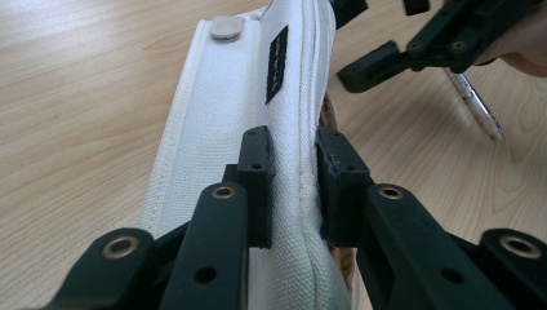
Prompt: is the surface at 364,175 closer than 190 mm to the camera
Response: Yes

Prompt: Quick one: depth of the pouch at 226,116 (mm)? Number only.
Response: 189

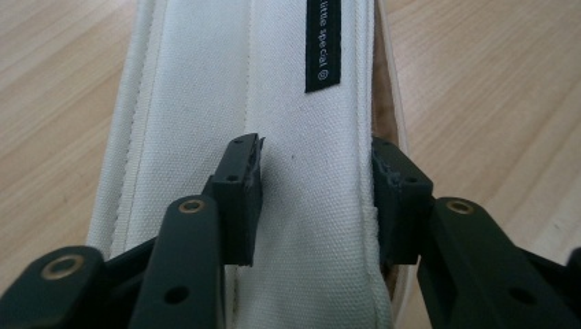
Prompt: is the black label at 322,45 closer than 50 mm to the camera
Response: No

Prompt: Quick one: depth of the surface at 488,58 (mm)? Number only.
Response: 143

